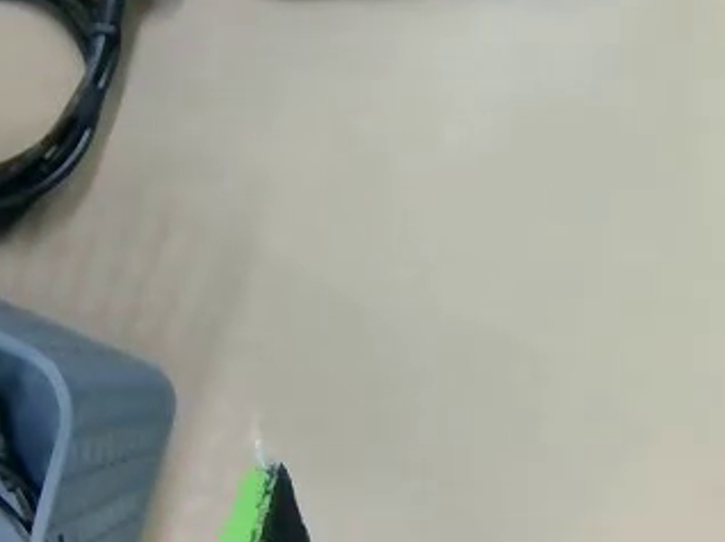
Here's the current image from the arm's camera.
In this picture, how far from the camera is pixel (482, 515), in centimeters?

36.0 cm

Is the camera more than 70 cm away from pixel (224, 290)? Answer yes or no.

no

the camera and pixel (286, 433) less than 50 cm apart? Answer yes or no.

yes

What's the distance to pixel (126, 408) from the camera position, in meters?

0.322 m

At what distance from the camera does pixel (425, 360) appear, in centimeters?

36.9 cm

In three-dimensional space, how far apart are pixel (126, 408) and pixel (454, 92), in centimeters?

20.3 cm

